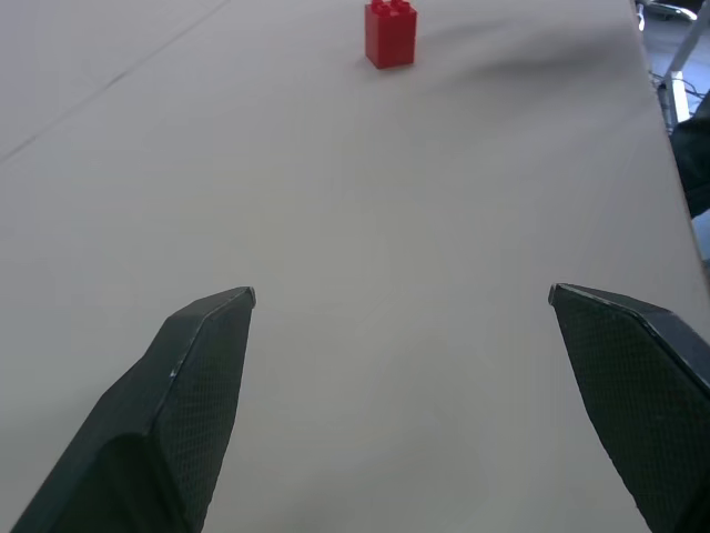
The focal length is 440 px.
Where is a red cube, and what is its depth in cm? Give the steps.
Pixel: (391, 32)
Endpoints: (365, 34), (415, 34)
Size in pixels = 415 - 365 = 50 px
Real size ~ 3.8 cm
Depth = focal length * real size / size in pixels = 440 * 3.8 / 50 = 33.4 cm
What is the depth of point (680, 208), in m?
0.249
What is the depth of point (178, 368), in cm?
6.3
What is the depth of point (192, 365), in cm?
6.6
